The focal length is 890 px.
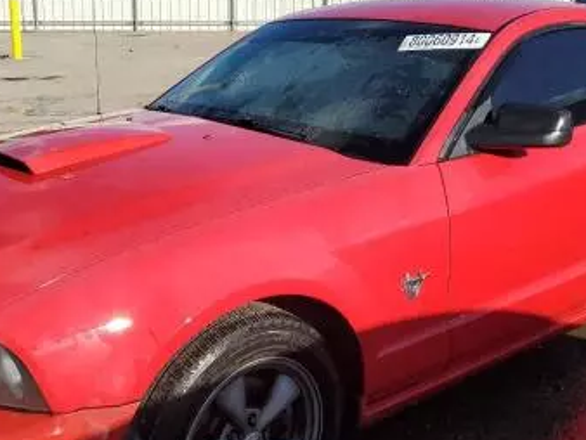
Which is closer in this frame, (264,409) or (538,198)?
(264,409)

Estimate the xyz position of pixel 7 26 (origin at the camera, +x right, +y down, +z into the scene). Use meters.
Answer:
(-9.26, -6.27, 28.45)

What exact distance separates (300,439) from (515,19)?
5.87 feet

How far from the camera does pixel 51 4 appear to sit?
92.5ft

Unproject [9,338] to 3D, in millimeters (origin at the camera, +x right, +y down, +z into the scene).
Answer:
(-660, 276, 2051)

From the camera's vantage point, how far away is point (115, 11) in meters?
28.3

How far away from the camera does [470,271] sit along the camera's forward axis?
2.97m

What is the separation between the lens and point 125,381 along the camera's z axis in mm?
2142

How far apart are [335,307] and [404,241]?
347mm

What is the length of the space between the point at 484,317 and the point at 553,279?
1.39ft

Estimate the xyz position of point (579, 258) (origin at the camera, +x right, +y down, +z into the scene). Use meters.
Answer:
(1.10, 0.15, 3.43)

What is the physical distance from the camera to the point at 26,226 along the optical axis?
2.41m

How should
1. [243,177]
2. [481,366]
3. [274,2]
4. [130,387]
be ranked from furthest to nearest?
[274,2] > [481,366] > [243,177] > [130,387]

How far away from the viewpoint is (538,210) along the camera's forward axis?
3.17 metres

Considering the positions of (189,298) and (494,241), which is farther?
(494,241)

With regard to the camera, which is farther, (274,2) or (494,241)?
(274,2)

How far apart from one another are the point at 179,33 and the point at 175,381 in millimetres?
26394

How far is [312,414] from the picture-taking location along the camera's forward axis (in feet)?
8.62

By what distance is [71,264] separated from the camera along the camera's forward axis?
222 cm

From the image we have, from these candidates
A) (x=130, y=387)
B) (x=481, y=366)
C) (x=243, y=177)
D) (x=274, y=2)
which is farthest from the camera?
(x=274, y=2)

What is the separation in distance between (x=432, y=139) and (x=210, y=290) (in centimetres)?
104

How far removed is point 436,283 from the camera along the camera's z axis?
2.86 meters

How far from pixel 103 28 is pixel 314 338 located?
27.2 metres
